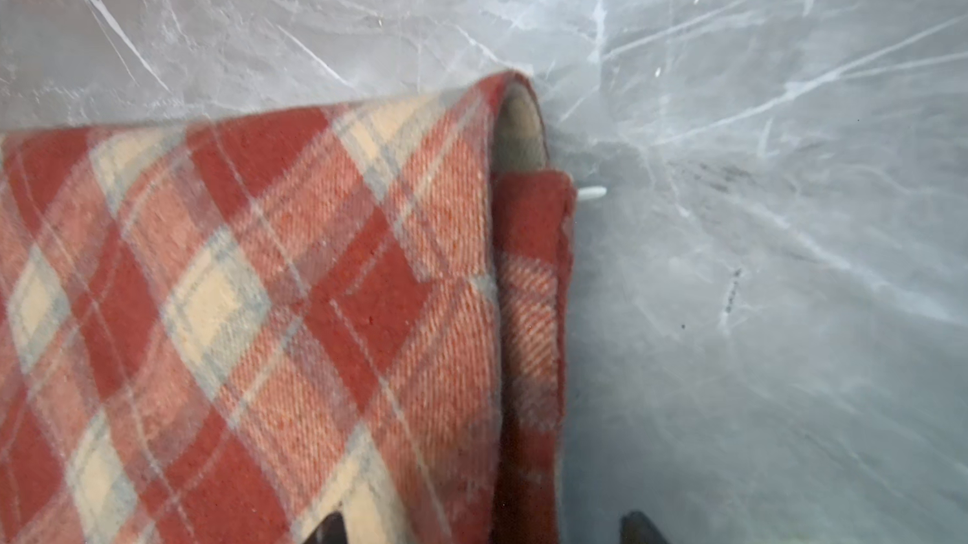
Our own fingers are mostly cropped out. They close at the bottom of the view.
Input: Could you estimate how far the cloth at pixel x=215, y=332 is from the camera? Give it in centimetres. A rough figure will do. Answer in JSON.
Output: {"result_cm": 16}
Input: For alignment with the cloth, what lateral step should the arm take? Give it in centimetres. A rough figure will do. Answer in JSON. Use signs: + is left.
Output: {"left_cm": 9}
